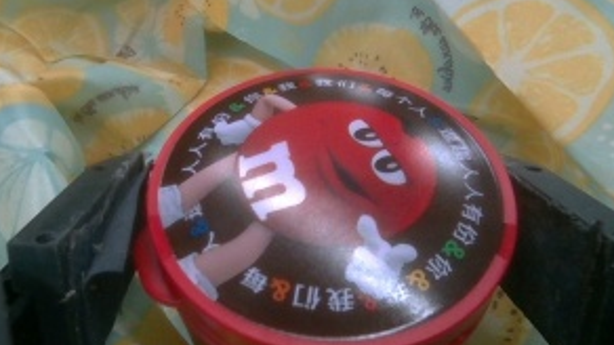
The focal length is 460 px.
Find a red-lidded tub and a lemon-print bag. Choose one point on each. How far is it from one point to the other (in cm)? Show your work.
Red-lidded tub: pixel (326, 245), depth ≈ 7.3 cm
Lemon-print bag: pixel (32, 59), depth ≈ 20.6 cm
Offset across the image ≈ 12.9 cm
Depth offset = 20.6 − 7.3 = 13.3 cm
Total distance = √(offset across the image² + depth offset²) = √(12.9² + 13.3²) = 18.5 cm
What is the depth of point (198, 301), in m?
0.068
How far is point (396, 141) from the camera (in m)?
0.088
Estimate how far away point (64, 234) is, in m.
0.065
